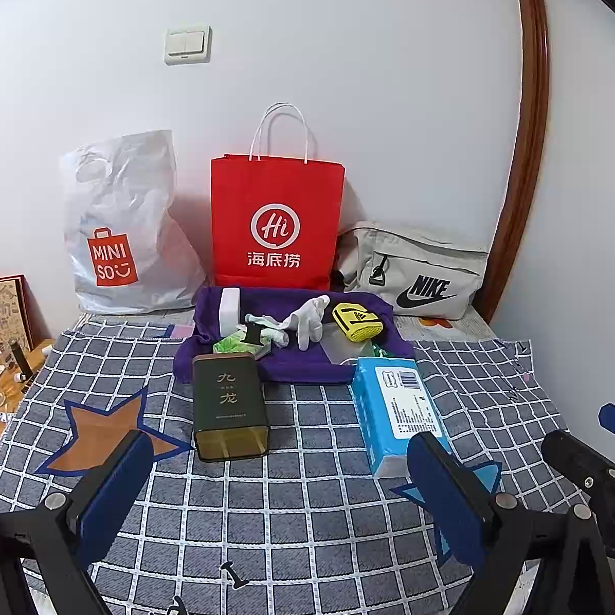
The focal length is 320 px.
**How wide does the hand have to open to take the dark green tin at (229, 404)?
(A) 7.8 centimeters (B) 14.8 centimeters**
A

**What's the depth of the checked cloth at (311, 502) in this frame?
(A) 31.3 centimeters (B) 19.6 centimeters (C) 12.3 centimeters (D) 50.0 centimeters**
A

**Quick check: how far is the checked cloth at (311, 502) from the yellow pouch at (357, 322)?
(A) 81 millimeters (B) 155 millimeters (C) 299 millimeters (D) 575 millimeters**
C

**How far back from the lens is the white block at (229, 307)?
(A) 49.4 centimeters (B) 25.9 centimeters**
A

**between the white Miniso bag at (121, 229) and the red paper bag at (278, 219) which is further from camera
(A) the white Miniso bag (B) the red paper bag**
B

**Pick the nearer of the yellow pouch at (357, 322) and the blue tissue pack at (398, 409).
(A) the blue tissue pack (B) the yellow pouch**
A

